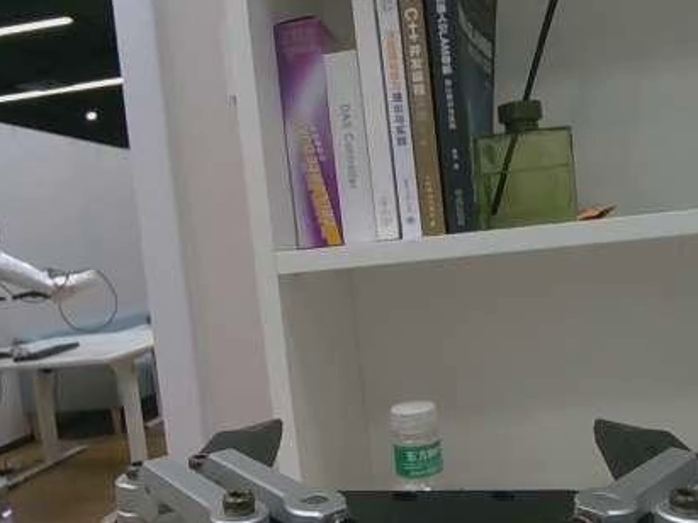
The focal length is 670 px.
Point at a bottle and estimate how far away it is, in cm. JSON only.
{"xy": [415, 427], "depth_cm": 55.4}
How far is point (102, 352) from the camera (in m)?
3.113
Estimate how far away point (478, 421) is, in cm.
76.9
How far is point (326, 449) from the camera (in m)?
0.630
